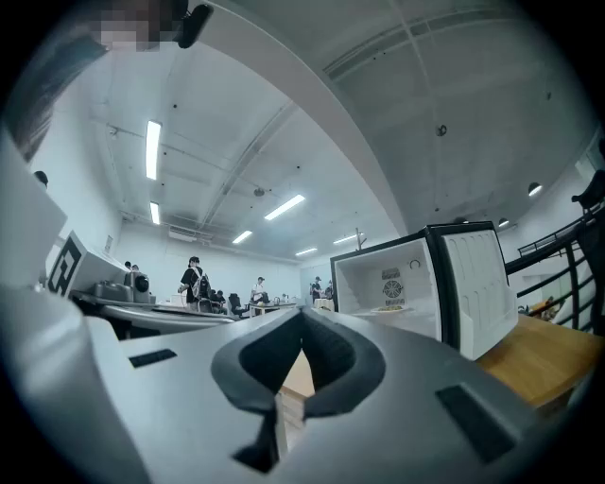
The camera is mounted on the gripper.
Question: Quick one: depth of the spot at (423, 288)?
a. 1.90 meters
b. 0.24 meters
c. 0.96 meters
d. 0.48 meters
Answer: d. 0.48 meters

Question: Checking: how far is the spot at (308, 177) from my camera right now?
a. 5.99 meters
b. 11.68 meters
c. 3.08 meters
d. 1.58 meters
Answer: c. 3.08 meters

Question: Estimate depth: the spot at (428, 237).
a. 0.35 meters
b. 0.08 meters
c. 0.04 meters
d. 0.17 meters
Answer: a. 0.35 meters

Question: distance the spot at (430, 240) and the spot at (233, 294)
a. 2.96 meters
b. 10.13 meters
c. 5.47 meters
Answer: c. 5.47 meters

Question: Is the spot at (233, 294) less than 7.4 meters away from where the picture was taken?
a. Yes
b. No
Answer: a. Yes

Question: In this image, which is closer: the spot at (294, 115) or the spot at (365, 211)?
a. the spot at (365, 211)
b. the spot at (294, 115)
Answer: b. the spot at (294, 115)

